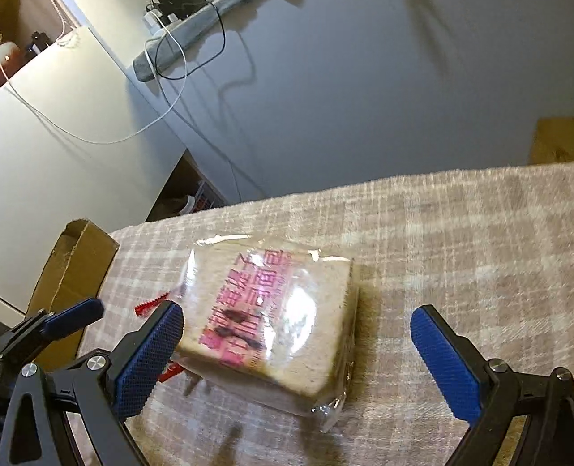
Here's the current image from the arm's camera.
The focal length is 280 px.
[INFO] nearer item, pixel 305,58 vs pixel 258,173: pixel 305,58
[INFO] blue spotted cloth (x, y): no blue spotted cloth in this image
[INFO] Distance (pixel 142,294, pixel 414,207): 0.28 metres
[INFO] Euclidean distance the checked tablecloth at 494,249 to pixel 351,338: 0.10 metres
